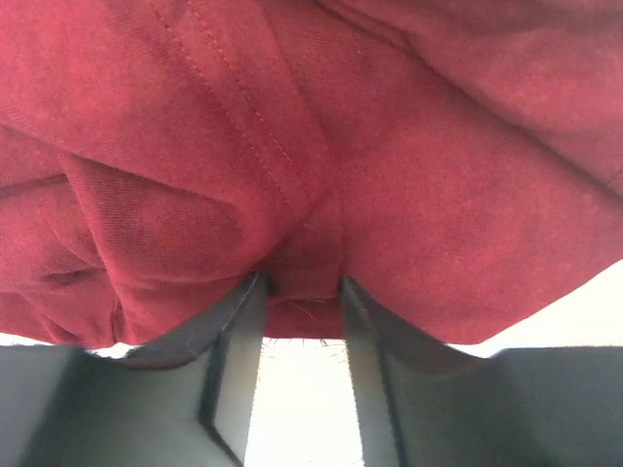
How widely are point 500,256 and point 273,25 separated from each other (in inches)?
4.40

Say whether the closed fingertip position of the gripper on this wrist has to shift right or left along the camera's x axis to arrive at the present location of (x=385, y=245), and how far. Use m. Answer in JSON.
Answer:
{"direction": "right", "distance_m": 0.032}

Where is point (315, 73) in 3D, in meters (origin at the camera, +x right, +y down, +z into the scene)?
(0.003, -0.044, 0.103)

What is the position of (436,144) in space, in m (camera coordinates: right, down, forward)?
(0.044, -0.031, 0.127)

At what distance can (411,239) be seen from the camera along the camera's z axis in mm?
141

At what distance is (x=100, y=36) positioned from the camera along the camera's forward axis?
0.08 metres

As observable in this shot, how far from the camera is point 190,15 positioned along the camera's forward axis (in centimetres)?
8.2

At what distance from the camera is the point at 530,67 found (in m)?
0.09

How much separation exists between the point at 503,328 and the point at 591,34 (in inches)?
4.10

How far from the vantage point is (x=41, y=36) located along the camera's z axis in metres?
0.08

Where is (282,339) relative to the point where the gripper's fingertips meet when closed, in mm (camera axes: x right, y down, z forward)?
(-8, 26, 16)

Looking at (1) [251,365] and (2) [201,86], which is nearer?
(2) [201,86]

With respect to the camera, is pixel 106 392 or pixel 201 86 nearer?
pixel 106 392

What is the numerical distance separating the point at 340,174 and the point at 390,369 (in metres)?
0.08

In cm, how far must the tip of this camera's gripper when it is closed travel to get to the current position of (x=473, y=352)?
7.9

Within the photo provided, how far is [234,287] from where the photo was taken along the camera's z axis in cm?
13.6

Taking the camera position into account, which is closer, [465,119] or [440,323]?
[465,119]

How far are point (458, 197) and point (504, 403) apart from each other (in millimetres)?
111

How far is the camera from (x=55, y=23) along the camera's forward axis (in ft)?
0.26

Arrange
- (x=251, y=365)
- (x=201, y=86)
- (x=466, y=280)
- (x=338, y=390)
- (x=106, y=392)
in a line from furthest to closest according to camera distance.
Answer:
(x=338, y=390) → (x=466, y=280) → (x=251, y=365) → (x=201, y=86) → (x=106, y=392)

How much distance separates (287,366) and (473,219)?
100 millimetres

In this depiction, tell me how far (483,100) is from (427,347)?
0.07 meters

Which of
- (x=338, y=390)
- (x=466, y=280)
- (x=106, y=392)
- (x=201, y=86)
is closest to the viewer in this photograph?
(x=106, y=392)

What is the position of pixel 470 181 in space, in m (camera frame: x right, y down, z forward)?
(0.058, -0.019, 0.133)

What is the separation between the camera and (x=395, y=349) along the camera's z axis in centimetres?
7.7

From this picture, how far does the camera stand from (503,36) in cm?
9.0

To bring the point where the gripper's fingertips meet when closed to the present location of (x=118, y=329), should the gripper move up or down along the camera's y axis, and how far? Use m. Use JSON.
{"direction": "down", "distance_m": 0.020}
